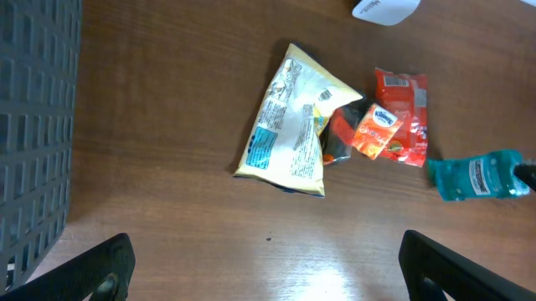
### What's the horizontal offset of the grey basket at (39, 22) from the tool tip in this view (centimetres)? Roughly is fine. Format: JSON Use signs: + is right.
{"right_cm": -19}

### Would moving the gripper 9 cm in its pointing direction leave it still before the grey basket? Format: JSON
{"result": true}

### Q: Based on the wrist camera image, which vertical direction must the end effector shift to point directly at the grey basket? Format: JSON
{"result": "up"}

